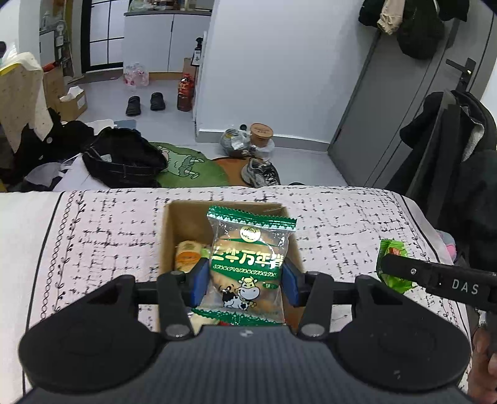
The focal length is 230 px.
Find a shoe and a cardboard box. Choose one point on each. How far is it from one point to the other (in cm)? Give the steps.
Shoe: at (257, 173), depth ~ 108.6 cm
Cardboard box: at (185, 220), depth ~ 30.3 cm
Offset across the image ~ 22.8 cm
Depth offset = 108.6 - 30.3 = 78.3 cm
Straight-line distance = sqrt(offset across the image**2 + depth offset**2) = sqrt(22.8**2 + 78.3**2) = 81.6 cm
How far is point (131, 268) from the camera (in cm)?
30.3
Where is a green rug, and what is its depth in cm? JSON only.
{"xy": [189, 168], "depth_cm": 117.0}
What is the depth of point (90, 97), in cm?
161.1
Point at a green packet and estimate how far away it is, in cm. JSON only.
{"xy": [396, 247], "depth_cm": 17.5}
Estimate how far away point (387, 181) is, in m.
1.077
